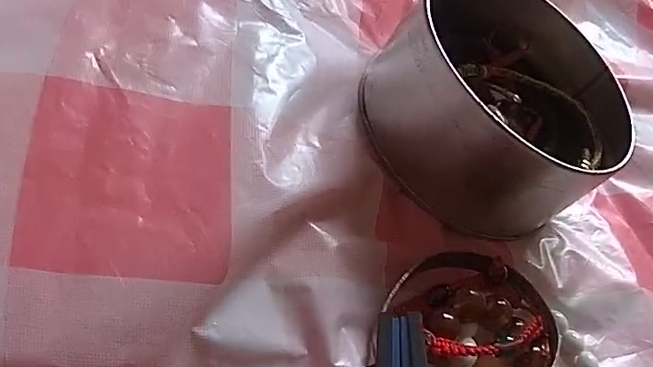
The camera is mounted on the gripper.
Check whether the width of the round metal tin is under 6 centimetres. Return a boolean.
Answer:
false
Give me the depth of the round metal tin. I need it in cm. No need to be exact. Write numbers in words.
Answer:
sixteen centimetres
